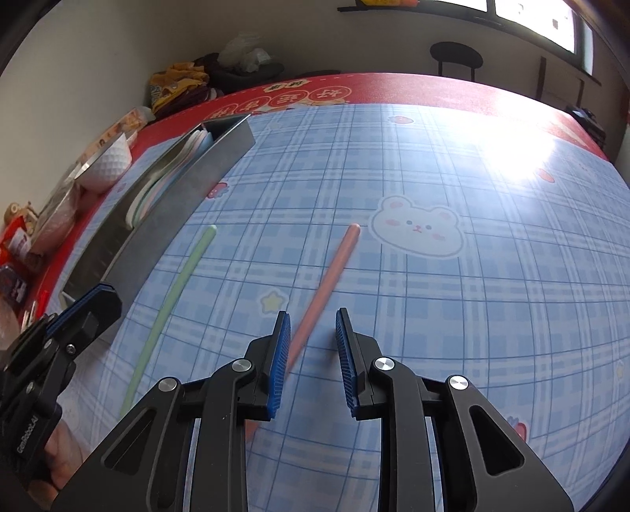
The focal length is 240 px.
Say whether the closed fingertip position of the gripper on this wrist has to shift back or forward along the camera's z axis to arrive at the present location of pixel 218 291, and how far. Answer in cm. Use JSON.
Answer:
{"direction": "forward", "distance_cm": 2.8}

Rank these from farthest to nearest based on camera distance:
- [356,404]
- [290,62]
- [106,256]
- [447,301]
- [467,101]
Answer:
1. [290,62]
2. [467,101]
3. [106,256]
4. [447,301]
5. [356,404]

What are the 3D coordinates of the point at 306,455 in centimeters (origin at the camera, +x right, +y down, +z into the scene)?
(-0.2, 9.5, 9.2)

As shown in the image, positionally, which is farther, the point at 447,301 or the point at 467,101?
the point at 467,101

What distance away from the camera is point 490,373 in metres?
0.09

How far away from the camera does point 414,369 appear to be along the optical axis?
0.347ft

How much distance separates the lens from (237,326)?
139mm

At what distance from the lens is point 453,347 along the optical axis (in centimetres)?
10.6

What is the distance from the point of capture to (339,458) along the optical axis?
8.8 centimetres

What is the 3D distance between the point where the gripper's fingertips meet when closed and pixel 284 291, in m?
0.03

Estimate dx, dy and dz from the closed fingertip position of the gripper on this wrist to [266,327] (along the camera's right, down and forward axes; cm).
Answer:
(-2.7, 0.1, 0.6)

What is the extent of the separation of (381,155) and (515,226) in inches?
5.24

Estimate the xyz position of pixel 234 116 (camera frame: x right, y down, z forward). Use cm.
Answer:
(-9.0, -17.3, 24.3)

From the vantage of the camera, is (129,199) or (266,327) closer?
(266,327)

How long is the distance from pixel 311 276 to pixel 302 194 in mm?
77

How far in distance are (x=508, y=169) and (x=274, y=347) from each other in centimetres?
25.4

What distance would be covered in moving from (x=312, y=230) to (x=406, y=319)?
3.41 inches

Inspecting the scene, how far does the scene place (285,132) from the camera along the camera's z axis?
265 mm

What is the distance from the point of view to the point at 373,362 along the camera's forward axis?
77mm

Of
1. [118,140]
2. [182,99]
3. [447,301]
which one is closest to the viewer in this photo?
[447,301]

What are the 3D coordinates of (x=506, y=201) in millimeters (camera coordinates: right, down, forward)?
(161, -50, 148)

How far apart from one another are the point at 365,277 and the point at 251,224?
0.10 meters

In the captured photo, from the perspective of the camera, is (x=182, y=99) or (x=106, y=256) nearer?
(x=106, y=256)

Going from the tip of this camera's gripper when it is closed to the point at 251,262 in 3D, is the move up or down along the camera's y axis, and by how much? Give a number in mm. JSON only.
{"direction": "up", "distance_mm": 36}

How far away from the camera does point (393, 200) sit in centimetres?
17.0

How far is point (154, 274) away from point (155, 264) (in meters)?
0.01

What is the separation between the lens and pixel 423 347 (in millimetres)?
111
